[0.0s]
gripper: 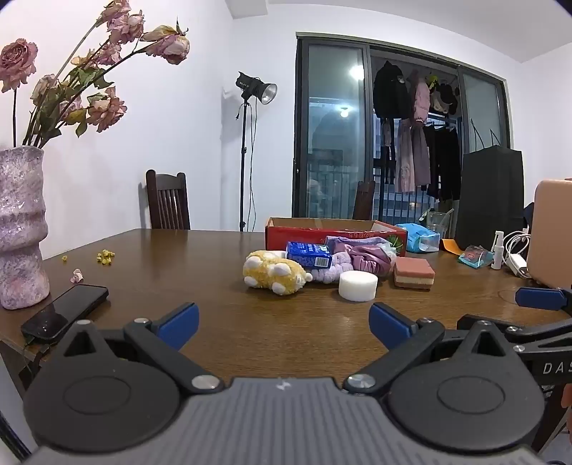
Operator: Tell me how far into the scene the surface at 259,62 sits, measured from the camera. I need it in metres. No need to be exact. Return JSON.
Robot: {"estimate_m": 1.9}
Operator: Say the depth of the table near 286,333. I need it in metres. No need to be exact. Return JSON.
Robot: {"estimate_m": 0.3}
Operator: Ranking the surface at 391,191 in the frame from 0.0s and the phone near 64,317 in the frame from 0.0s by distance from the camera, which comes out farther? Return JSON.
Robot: {"estimate": "surface at 391,191 in the frame from 0.0s"}
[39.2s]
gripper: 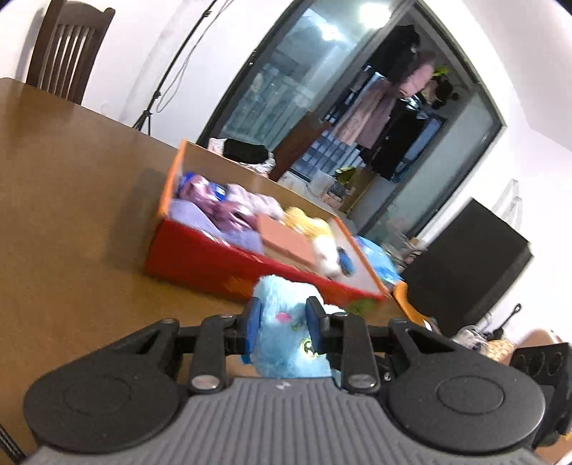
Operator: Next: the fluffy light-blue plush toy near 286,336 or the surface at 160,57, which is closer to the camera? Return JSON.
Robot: {"estimate": "fluffy light-blue plush toy near 286,336"}
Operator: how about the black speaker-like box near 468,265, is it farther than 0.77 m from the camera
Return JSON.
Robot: {"estimate": false}
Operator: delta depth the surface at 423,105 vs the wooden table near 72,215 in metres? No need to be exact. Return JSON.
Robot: {"estimate_m": 2.6}
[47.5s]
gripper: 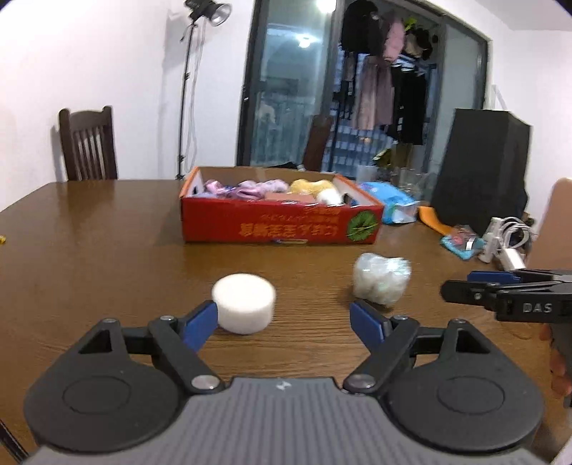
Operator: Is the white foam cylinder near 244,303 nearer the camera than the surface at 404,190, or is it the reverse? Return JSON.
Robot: {"estimate": "white foam cylinder near 244,303"}
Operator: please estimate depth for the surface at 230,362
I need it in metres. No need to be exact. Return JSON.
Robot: {"estimate_m": 0.2}
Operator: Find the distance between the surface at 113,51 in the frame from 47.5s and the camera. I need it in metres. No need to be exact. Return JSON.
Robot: {"estimate_m": 0.8}
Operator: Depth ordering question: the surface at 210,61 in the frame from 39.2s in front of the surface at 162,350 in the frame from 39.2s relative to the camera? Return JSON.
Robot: {"estimate": false}
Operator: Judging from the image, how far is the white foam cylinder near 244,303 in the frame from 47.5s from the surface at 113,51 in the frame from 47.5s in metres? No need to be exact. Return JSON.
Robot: {"estimate_m": 1.3}
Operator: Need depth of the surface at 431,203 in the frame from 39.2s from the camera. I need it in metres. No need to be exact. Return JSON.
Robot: {"estimate_m": 2.4}
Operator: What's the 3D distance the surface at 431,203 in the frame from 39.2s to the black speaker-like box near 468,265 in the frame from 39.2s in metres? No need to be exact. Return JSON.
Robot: {"estimate_m": 2.2}
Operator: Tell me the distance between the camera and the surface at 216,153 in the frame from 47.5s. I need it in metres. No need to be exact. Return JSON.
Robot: {"estimate_m": 1.8}
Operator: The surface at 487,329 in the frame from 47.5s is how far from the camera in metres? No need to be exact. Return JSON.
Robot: {"estimate_m": 0.3}
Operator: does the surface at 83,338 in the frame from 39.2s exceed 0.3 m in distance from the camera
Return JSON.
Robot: {"estimate": false}
